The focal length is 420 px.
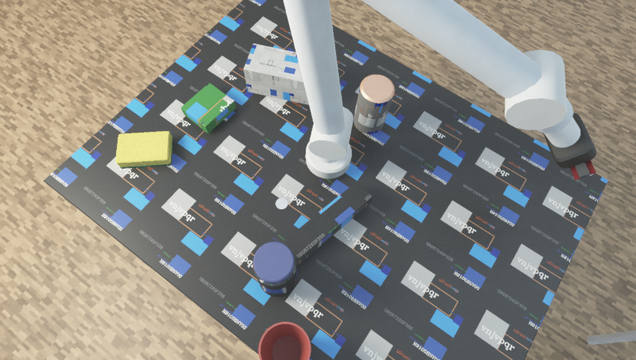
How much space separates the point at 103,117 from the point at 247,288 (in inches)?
52.62

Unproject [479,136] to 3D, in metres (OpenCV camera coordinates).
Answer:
(0.345, -0.092, 0.907)

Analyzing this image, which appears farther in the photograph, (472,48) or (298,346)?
(298,346)

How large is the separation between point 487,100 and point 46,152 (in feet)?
6.044

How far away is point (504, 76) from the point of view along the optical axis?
1.675 feet

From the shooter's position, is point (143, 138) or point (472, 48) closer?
point (472, 48)

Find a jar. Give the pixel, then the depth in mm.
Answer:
[275, 268], 645 mm

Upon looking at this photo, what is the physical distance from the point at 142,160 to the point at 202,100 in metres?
0.174

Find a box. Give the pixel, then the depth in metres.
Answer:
(328, 222), 0.778 metres

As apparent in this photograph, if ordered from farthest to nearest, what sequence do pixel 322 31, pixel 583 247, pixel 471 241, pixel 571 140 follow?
pixel 583 247
pixel 471 241
pixel 571 140
pixel 322 31

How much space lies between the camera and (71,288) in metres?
1.476

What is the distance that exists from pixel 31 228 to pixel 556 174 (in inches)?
66.83

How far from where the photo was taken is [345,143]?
2.447 ft

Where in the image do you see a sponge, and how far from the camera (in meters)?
[144, 149], 0.837 meters

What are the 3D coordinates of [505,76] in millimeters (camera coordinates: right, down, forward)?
(225, -125, 510)

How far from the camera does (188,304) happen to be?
146.6 centimetres

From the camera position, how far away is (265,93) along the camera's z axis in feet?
3.034

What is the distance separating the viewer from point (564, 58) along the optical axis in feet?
6.474

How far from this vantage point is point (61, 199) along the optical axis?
160.8 cm

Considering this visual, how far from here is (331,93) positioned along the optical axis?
638mm
